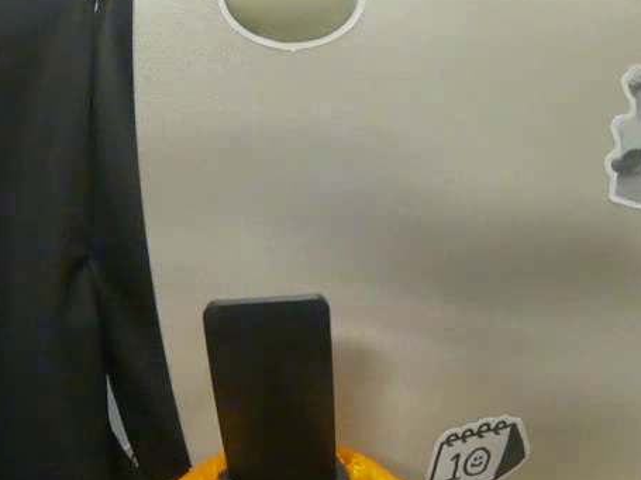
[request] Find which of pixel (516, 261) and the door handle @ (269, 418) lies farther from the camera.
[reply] pixel (516, 261)
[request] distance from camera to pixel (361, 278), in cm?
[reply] 13.5
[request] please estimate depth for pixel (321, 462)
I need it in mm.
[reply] 105
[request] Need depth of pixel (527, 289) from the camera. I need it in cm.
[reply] 13.8
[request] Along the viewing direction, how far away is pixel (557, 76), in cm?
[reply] 13.4
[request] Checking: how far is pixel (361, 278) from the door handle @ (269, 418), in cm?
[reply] 5.5
